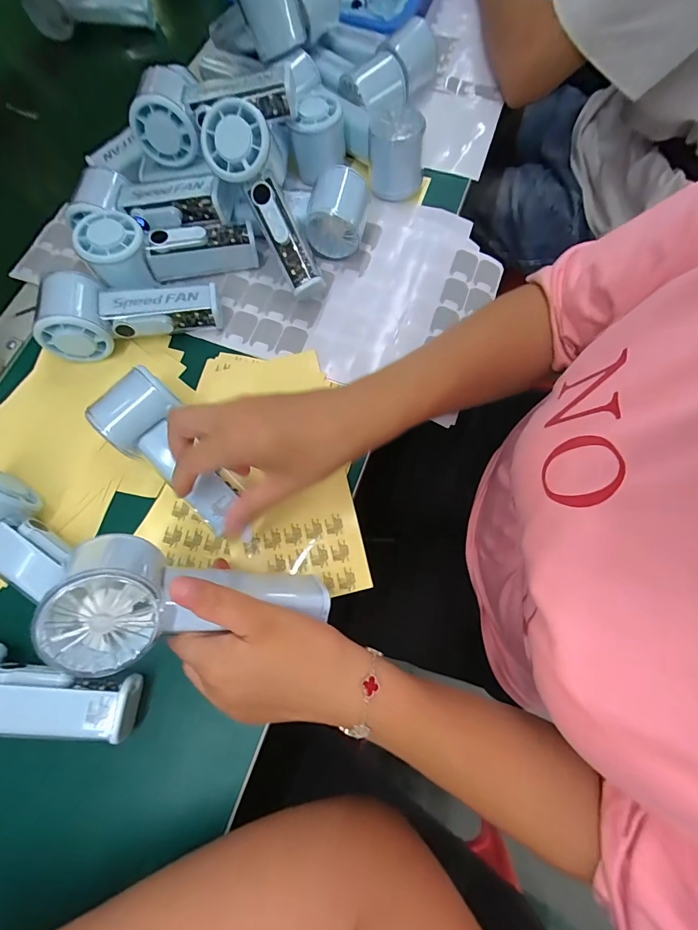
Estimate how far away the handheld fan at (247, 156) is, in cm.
36.1
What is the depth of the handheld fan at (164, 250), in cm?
37.2
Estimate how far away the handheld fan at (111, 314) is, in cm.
36.0
